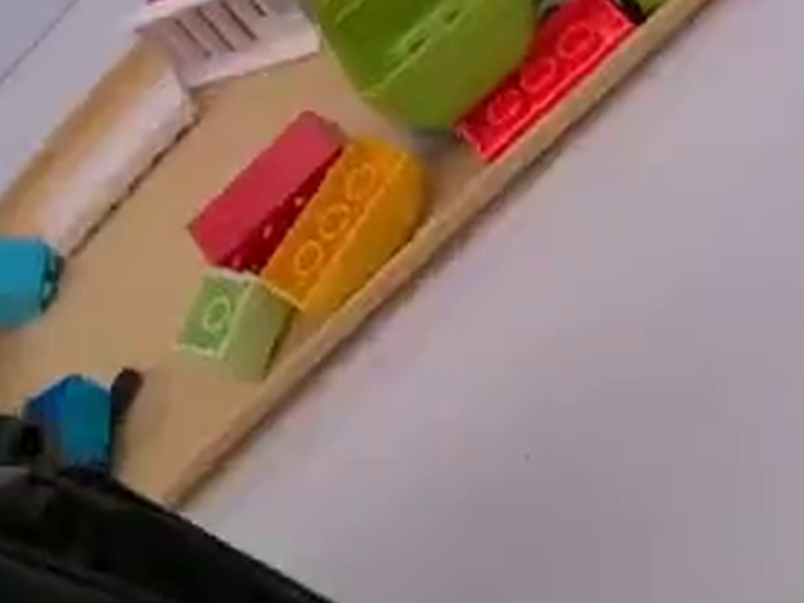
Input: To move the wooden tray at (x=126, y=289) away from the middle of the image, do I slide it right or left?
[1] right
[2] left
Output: [2]
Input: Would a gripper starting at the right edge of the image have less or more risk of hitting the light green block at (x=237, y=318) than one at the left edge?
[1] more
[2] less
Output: [2]
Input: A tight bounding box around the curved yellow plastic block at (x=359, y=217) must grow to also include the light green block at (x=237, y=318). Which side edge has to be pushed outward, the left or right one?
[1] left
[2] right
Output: [1]
